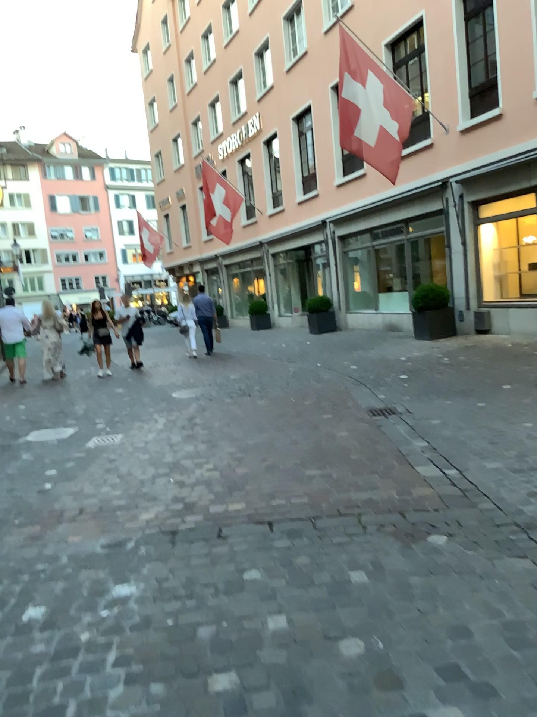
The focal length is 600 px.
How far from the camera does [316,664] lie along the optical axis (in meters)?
2.01

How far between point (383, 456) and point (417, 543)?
1502 mm

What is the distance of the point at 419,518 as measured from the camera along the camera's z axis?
10.6 feet

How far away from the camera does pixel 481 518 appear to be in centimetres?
318

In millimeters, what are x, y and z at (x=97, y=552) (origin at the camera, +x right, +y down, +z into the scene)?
(-899, 1066, 3160)

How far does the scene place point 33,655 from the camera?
2238 mm

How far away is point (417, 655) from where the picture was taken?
2.02m

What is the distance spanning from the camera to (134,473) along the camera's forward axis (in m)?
4.62

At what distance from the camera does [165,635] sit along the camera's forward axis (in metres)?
2.27

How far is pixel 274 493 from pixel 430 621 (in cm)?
171

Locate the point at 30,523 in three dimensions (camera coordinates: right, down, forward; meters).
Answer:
(-1.48, 1.08, 3.73)

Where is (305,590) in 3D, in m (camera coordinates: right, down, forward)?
(0.16, 1.02, 2.52)

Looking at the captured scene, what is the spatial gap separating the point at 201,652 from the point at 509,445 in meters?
3.02

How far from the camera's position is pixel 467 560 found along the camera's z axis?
2.71m

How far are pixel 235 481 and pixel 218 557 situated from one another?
121cm

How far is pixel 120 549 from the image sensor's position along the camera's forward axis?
317 centimetres
